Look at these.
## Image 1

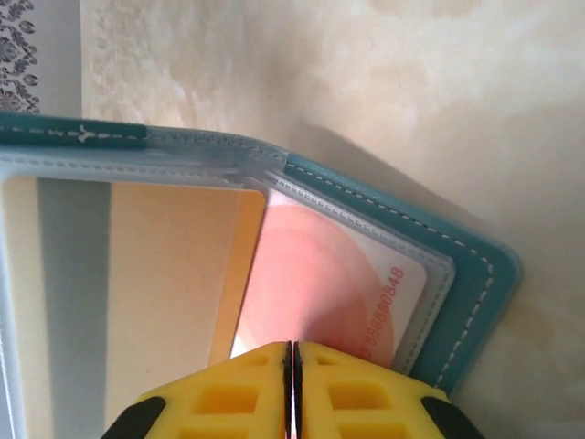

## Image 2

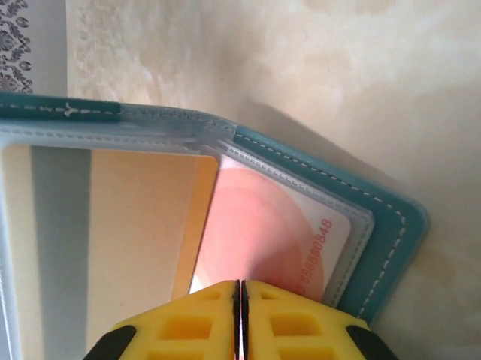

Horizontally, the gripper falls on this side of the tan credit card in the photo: right
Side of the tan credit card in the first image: left.
